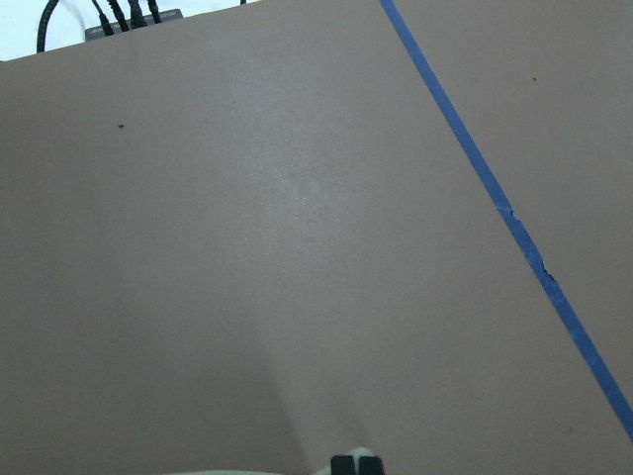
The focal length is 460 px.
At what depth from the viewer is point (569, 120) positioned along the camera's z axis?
329 millimetres

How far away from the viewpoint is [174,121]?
30.7cm

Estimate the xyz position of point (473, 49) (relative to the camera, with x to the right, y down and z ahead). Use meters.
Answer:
(0.119, -0.142, 0.348)

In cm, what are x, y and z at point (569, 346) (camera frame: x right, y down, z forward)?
(14.6, 6.4, 26.5)

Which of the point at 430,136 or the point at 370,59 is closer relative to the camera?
the point at 430,136

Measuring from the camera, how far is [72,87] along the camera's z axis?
1.022ft

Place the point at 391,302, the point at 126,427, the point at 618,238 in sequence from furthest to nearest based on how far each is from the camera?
the point at 618,238 > the point at 391,302 > the point at 126,427

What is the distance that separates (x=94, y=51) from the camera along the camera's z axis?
32.4 centimetres

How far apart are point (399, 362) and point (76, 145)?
0.242 metres

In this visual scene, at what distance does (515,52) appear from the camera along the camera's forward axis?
1.149 ft

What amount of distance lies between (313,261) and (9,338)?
0.171 meters

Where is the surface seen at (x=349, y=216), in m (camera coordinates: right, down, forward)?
(0.020, -0.013, 0.289)

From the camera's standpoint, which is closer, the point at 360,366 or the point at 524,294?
the point at 360,366

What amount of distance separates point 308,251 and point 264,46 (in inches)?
6.46

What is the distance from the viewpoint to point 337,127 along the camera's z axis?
0.314 m

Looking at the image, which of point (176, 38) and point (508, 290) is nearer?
point (508, 290)

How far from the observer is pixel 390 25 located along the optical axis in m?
0.353

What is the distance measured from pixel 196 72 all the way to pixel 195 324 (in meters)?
0.179

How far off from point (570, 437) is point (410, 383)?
9.0 cm

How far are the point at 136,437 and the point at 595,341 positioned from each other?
0.261 meters

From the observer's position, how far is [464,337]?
264mm

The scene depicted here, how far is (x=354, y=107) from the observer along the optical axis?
0.321 m

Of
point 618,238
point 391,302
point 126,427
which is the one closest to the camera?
point 126,427
